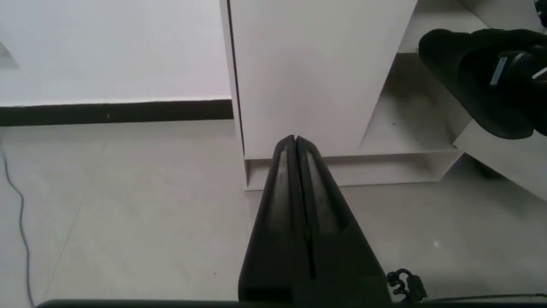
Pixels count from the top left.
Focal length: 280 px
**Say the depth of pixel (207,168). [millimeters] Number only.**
625

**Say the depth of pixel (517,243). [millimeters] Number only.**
546

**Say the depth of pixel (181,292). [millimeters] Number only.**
480

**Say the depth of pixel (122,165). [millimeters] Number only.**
618

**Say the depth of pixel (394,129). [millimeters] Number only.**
519

